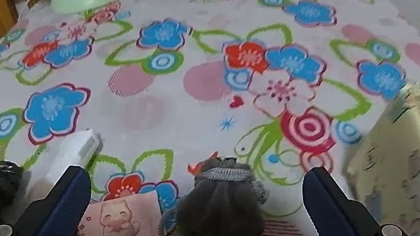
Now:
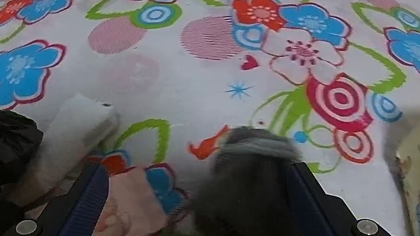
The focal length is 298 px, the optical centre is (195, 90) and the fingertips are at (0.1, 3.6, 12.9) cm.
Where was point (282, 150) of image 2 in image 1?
[238, 175]
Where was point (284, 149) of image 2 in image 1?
[239, 175]
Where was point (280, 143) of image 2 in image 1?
[238, 170]
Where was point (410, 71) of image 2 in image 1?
[376, 99]
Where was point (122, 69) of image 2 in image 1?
[137, 109]
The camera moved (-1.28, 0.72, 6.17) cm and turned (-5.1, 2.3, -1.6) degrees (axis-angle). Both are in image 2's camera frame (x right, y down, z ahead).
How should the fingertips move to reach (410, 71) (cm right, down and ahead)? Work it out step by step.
In image 1: (376, 99)
Lens distortion: too large to triangulate
Depth by eye ≈ 20.8 cm
Right of the camera ≈ 18.5 cm
Down from the camera ≈ -1.6 cm
From the fingertips = (right, down, depth) - fingertips = (18.5, -1.6, 20.8) - (0.1, 3.6, 12.9) = (18.4, -5.2, 7.9) cm
Would closing now pinch that exact spot? no
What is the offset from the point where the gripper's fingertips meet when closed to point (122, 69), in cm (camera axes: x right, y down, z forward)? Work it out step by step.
In image 1: (137, 109)
Lens distortion: small
Without the rotation = (137, 109) rotated by (5.1, -2.3, 1.6) degrees = (124, 81)
Shift in y = 81 - 69 = 12 px
Pixels from centre = 81 - 90 = -9 px
Depth = (focal length * move down - pixels from centre * move ahead) / shift = (298 * 0.72 - (-9) * 6.17) / 12 = (214.56 - (-55.53)) / 12 = 270.09 / 12 = 22.5 cm
Right of the camera = (x - centre x) * depth / focal length = (122 - 195) * 22.5 / 298 = -5.5 cm
Down from the camera = (y - centre y) * depth / focal length = (69 - 90) * 22.5 / 298 = -1.6 cm
From the fingertips = (right, down, depth) - fingertips = (-5.5, -1.6, 22.5) - (0.1, 3.6, 12.9) = (-5.6, -5.2, 9.6) cm
Would closing now pinch that exact spot? no
